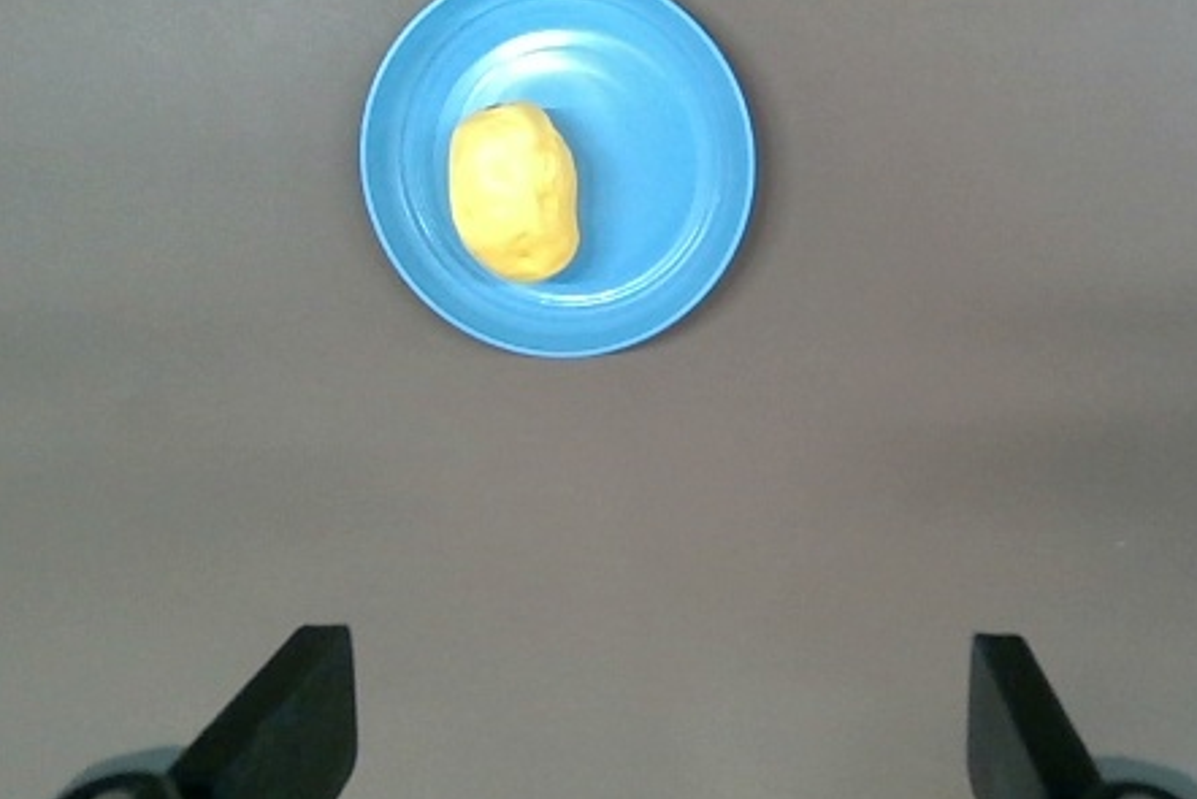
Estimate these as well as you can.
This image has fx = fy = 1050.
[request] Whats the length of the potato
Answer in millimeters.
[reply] Roughly 87 mm
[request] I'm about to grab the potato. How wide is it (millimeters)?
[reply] Roughly 61 mm
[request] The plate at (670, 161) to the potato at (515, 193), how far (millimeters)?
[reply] Roughly 83 mm
